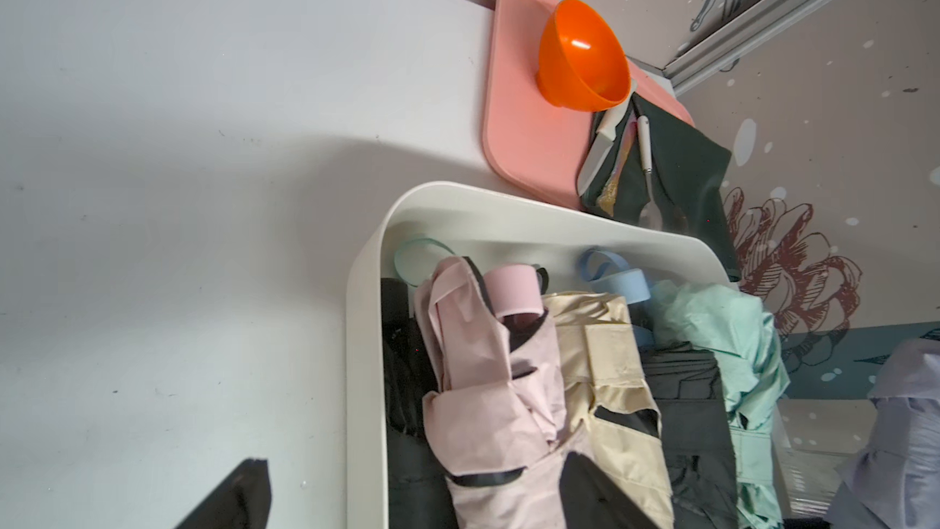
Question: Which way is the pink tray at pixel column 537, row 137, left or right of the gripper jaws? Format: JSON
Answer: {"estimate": "right"}

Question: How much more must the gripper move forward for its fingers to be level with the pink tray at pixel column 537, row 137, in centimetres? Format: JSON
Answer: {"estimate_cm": 33.6}

